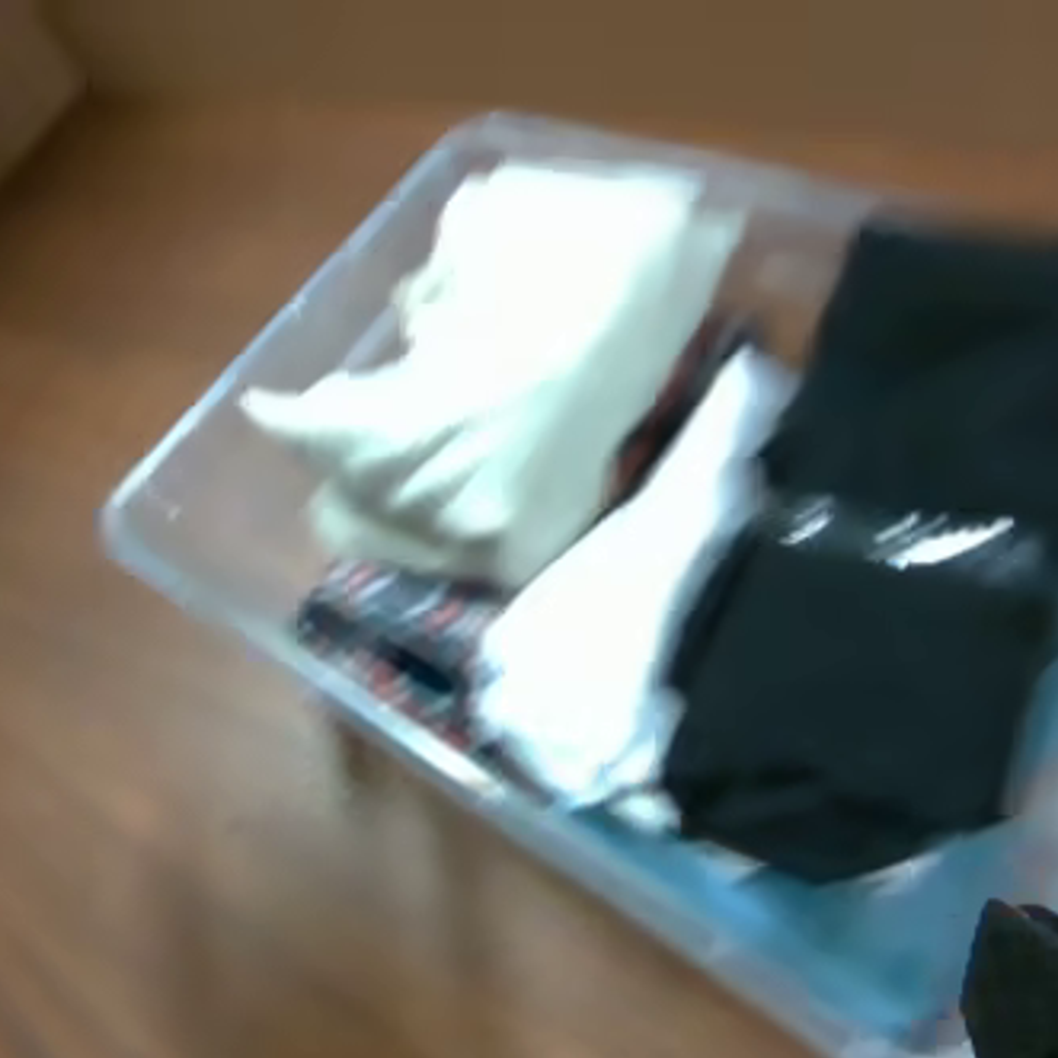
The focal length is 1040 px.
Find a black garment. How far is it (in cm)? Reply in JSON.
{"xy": [861, 666], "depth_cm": 31.3}
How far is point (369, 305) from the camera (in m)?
0.489
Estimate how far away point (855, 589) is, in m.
0.320
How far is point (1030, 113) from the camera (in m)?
0.542
